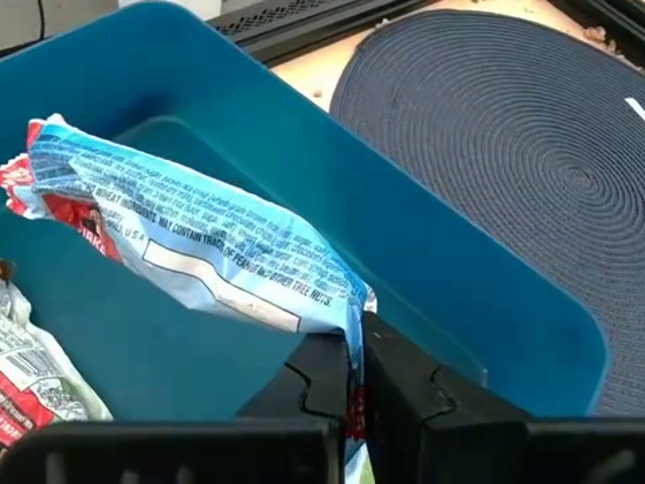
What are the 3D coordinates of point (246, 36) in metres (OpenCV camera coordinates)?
(-0.052, -0.139, 0.293)

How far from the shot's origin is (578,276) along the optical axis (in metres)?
0.277

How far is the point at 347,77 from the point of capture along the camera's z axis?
12.43 inches

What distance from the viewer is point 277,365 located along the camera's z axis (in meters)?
0.202

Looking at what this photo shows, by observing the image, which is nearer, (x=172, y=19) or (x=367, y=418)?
(x=367, y=418)

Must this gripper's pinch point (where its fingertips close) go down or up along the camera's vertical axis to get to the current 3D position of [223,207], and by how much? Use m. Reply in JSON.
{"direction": "up", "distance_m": 0.028}

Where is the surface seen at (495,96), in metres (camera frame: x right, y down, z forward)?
(0.136, -0.115, 0.349)

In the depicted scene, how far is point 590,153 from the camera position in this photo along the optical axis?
0.343 m

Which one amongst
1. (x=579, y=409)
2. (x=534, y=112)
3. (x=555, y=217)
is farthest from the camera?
(x=534, y=112)

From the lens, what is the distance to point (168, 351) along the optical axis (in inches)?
7.55

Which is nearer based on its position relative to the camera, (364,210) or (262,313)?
(262,313)

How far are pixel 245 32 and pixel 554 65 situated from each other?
0.909 feet

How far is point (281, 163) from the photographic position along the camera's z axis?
0.229 metres

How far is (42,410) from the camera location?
14.1 centimetres

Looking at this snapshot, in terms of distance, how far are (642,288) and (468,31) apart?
0.249 metres

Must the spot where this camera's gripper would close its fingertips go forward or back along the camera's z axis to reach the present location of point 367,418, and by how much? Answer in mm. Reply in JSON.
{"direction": "back", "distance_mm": 22}

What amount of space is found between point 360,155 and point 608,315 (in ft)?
0.623

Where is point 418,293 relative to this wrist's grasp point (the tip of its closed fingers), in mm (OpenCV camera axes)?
(43, 6, 111)

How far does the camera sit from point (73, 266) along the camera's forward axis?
0.655ft

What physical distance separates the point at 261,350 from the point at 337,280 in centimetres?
11.9

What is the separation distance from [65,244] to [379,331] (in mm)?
178

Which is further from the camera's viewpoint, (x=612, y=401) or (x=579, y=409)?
(x=612, y=401)

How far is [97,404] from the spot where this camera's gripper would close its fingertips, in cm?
10.9

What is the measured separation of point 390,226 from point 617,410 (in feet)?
0.532

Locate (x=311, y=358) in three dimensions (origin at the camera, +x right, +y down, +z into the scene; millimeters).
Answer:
(-2, 21, 77)

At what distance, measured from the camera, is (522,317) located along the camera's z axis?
0.187 metres

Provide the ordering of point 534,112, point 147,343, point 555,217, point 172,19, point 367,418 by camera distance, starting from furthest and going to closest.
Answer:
1. point 534,112
2. point 555,217
3. point 172,19
4. point 147,343
5. point 367,418
